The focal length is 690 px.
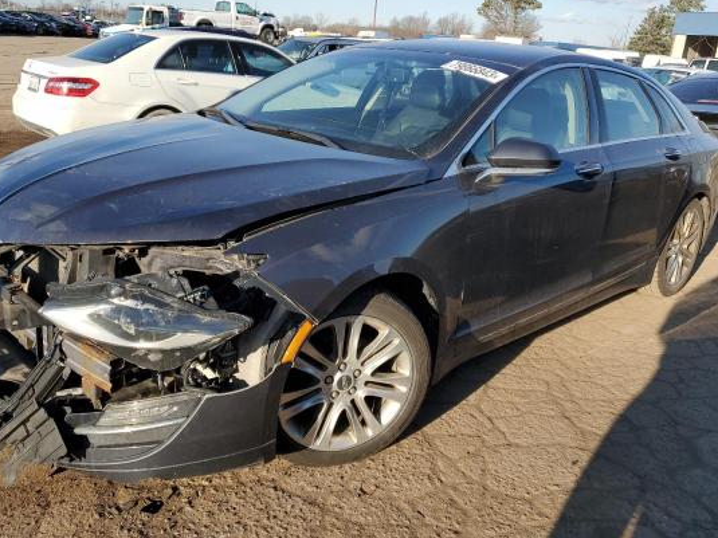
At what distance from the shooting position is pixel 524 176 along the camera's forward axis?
3.24 m

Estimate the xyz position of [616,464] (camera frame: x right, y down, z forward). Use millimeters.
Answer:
(1151, 875, 3086)

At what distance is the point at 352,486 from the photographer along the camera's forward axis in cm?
279

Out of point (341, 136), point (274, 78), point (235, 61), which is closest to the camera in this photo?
point (341, 136)

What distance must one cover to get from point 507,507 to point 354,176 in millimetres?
1460

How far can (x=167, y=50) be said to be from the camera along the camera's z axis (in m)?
8.22

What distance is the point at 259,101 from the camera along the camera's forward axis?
13.0ft

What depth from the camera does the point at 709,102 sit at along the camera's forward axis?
796cm

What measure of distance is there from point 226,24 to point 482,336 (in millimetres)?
35526

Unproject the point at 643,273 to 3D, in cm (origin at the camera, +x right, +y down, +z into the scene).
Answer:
(193, 3, 466)

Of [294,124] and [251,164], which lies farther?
[294,124]

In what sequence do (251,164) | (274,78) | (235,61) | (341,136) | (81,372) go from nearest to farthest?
(81,372) → (251,164) → (341,136) → (274,78) → (235,61)

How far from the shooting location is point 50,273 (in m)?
2.68

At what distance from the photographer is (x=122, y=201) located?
244 centimetres

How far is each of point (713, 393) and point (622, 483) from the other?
3.96 feet

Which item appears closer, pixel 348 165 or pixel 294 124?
pixel 348 165

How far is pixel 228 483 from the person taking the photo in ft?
8.98

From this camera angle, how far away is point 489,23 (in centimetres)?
6797

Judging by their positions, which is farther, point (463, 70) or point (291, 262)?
point (463, 70)

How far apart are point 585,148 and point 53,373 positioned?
2.89 meters

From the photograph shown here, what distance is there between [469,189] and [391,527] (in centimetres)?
144

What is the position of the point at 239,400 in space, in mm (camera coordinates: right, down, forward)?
(-408, 449, 2347)

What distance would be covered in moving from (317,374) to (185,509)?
0.69 metres
